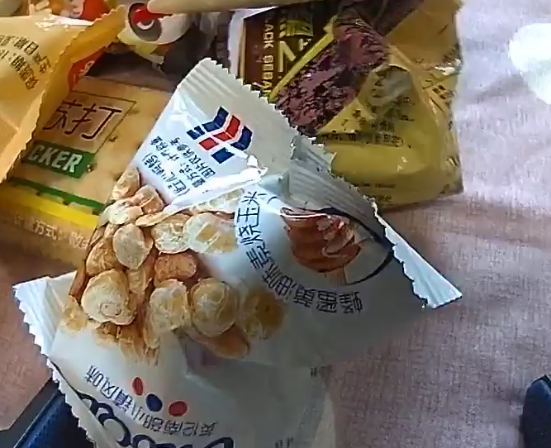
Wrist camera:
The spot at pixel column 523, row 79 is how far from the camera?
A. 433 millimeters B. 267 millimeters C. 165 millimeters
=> C.
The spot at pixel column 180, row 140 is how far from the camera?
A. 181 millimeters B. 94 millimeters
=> B.
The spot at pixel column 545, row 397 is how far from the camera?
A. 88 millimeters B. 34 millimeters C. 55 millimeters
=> A.
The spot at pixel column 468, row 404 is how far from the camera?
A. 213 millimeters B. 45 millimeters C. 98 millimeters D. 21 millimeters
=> C.
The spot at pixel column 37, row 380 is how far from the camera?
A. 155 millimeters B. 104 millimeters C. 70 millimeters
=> B.
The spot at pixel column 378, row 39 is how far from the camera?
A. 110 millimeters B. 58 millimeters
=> A.
